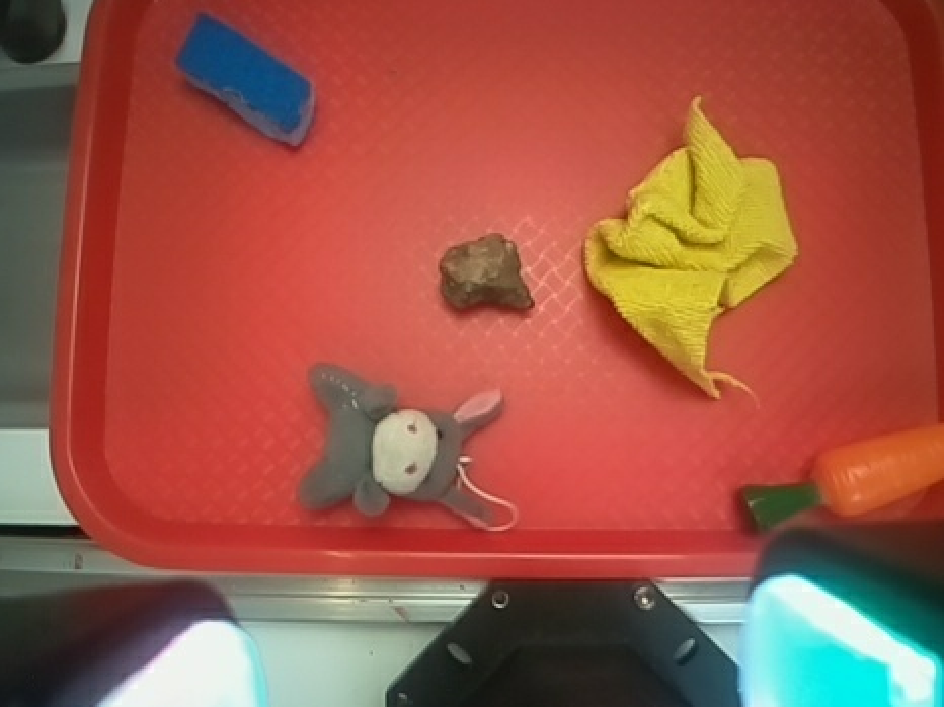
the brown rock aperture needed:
3.5 cm
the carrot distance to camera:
27.2 cm
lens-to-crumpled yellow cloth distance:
27.6 cm
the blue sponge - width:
3.0 cm
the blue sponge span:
6.9 cm
